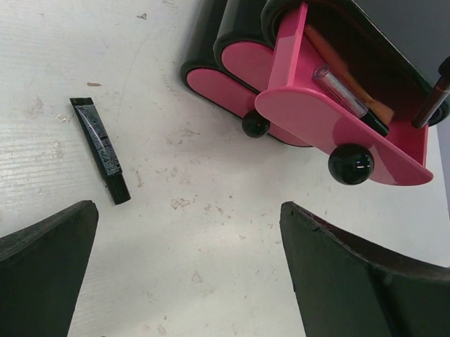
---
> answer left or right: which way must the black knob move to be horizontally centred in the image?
Left
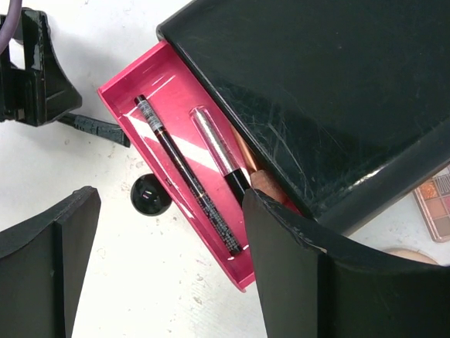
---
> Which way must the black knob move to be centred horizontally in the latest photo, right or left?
Right
